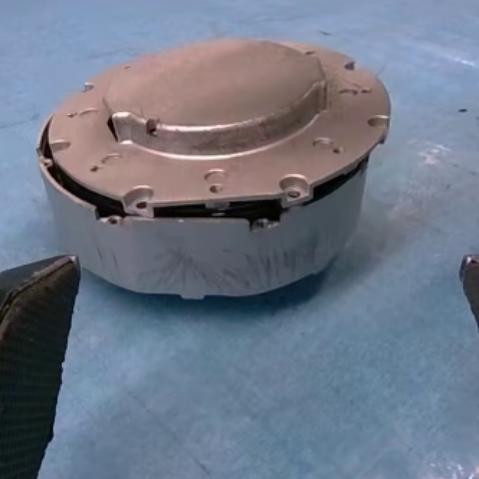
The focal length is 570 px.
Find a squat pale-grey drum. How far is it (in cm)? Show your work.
Location: (204, 166)
Edges: (42, 169), (366, 169)
Apparent size = 366 - 42 = 324 px
Physical size ≈ 8.6 cm
Distance = focal length * physical size / apparent size = 570 * 8.6 / 324 = 15.1 cm
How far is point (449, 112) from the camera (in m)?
0.25
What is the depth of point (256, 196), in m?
0.13
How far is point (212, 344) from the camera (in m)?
0.15
